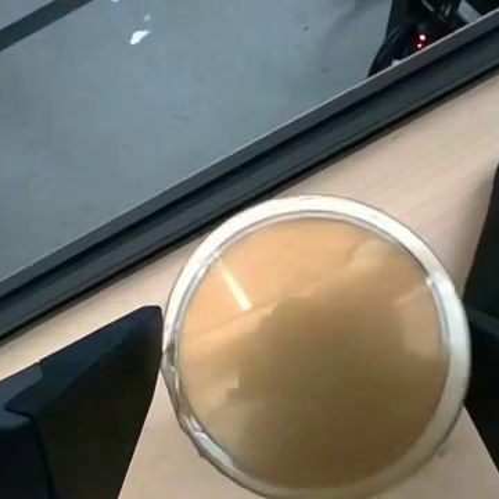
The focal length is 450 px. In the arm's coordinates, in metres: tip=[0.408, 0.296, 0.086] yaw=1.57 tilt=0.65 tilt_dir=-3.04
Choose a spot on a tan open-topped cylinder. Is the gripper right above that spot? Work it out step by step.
Tan open-topped cylinder: at (315, 365)
Spot straight below the gripper: (300, 332)
Offset right in the image: about 0.002 m
Offset up in the image: about -0.009 m
Image right, in the arm's axes = (cos(yaw), sin(yaw)) = (cos(1.57), sin(1.57)) = (0.001, 1.000)
Image up, in the arm's axes = (-sin(yaw), cos(yaw)) = (-1.000, 0.001)
Move = offset right * image right + offset up * image up = 0.002 * (0.001, 1.000) + (-0.009) * (-1.000, 0.001) = (0.009, 0.002) m
New position = tip + move = (0.408, 0.296) + (0.009, 0.002) = (0.417, 0.298) m
Distance to move = sqrt(0.009^2 + 0.002^2) = 0.009 m
Lined up (within 0.02 m)? 0.009 < 0.02, so yes
